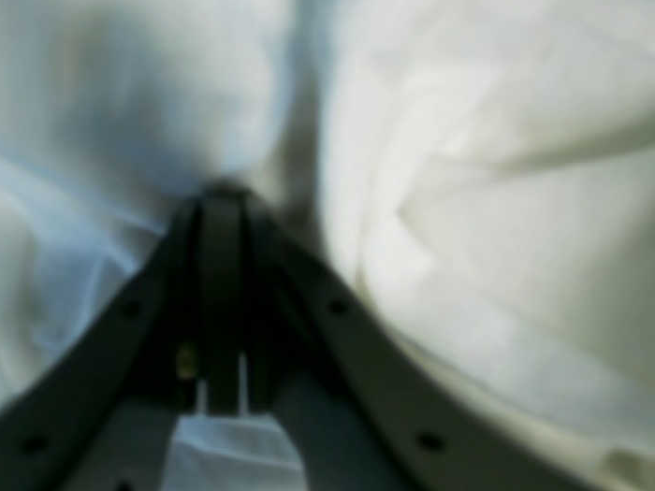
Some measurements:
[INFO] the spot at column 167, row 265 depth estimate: 91 millimeters
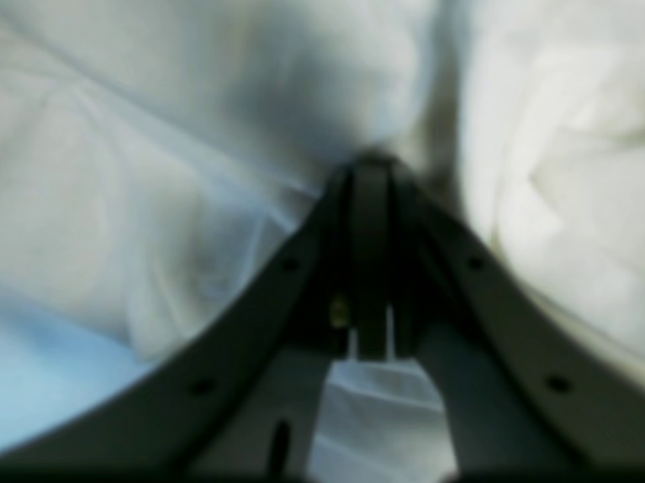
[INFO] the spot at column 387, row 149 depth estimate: 110 millimeters
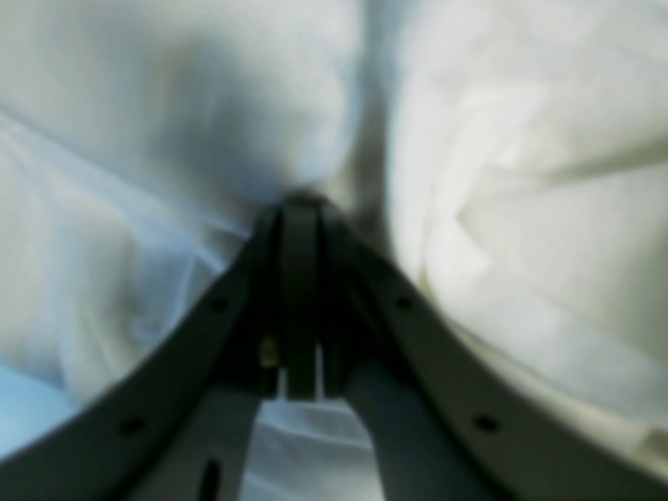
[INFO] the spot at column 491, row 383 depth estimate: 66 millimeters
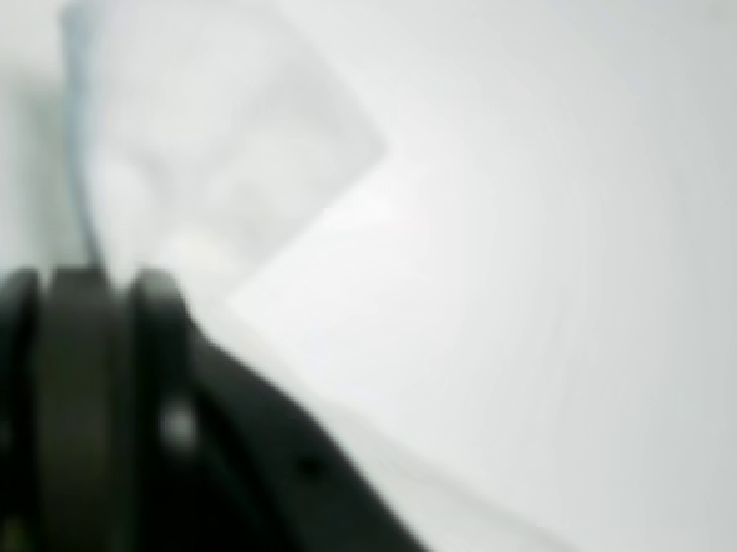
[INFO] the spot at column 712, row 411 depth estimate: 173 millimeters
